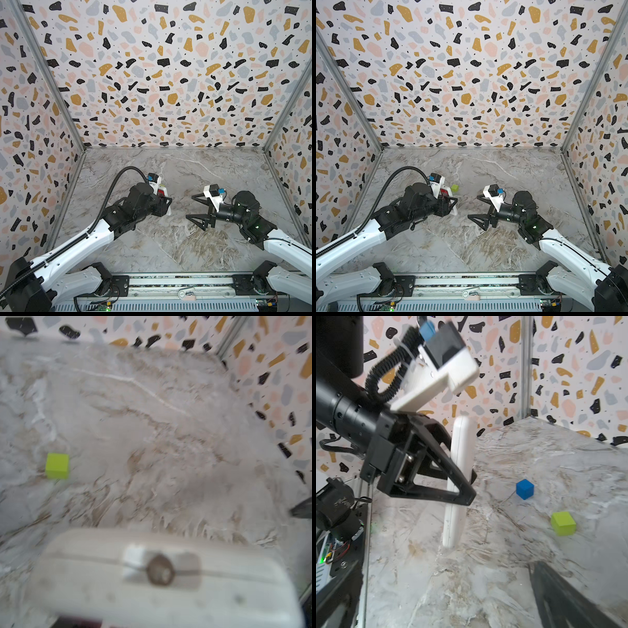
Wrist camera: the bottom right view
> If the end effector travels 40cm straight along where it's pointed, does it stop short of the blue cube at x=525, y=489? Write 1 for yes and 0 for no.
0
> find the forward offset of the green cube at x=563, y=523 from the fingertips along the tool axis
approximately 18.4cm
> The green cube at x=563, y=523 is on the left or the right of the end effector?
right
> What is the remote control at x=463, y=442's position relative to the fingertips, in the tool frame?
right: 1.7cm, then up: 3.7cm, then forward: 9.1cm
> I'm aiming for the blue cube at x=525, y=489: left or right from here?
right
